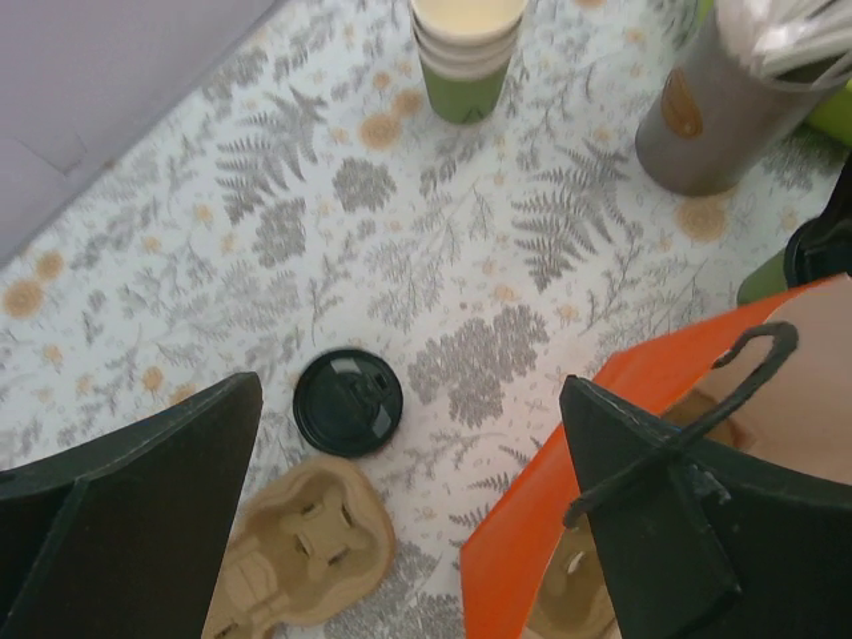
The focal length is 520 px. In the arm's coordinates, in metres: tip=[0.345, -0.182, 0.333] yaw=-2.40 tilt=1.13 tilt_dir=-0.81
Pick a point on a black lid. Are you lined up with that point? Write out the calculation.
Black lid: at (348, 398)
Where the gripper would land if it went straight down: (435, 434)
Error right in the image ~ -0.074 m
Error up in the image ~ 0.029 m
Image right, in the arm's axes = (cos(yaw), sin(yaw)) = (cos(-2.40), sin(-2.40)) = (-0.737, -0.675)
Image up, in the arm's axes = (-sin(yaw), cos(yaw)) = (0.675, -0.737)
Move = error right * image right + error up * image up = -0.074 * (-0.737, -0.675) + 0.029 * (0.675, -0.737) = (0.074, 0.029) m
Goal = tip + move = (0.345, -0.182) + (0.074, 0.029) = (0.419, -0.153) m
Length of the move = sqrt(0.074**2 + 0.029**2) = 0.079 m
Lined up (within 0.02 m)? 0.079 >= 0.02, so no
